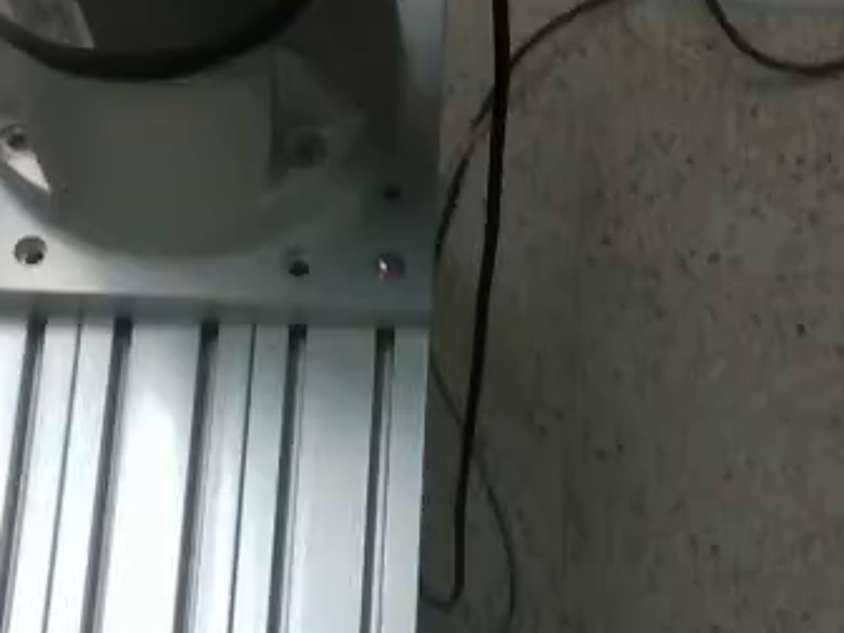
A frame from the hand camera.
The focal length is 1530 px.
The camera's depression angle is 68°.
